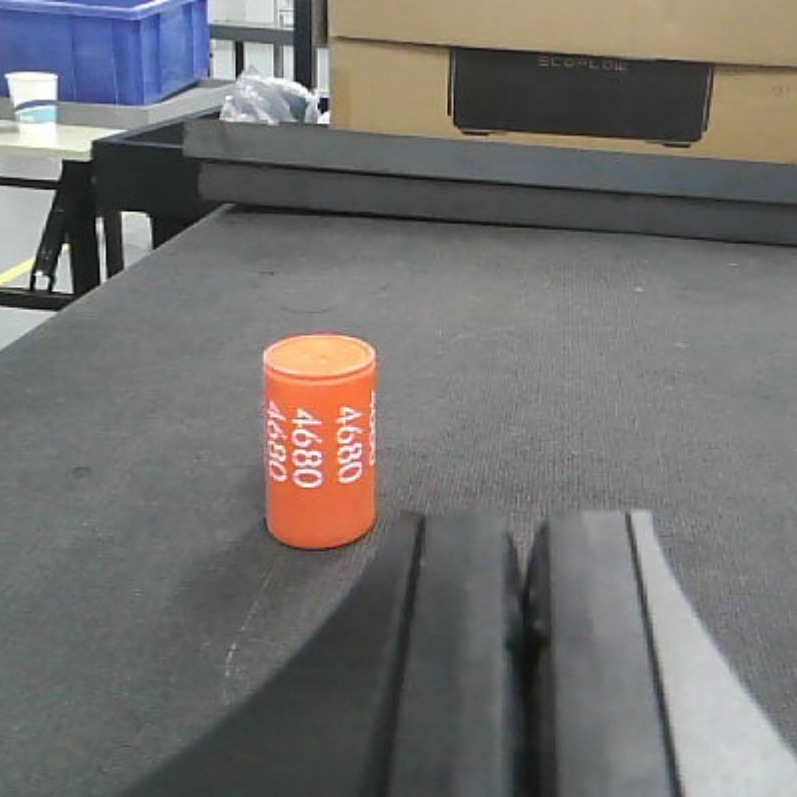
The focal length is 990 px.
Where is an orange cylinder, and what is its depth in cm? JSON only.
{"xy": [320, 442], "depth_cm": 40.2}
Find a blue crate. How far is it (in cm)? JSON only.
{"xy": [80, 34], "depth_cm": 152.2}
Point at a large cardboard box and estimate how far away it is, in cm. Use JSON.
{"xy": [582, 18], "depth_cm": 90.0}
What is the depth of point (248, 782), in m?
0.068
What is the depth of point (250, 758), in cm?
7.1
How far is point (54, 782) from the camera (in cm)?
30.1
